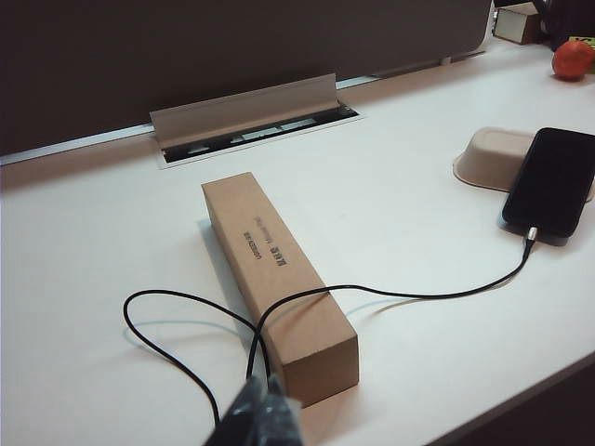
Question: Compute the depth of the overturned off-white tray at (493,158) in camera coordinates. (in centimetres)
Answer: 58.9 centimetres

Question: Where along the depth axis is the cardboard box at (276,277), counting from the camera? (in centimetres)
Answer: 39.3 centimetres

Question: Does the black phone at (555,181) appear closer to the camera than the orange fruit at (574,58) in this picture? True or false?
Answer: true

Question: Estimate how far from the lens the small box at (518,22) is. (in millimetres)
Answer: 1091 millimetres

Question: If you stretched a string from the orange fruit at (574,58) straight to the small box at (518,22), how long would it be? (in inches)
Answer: 11.6 inches

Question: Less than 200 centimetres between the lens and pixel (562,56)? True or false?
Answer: true

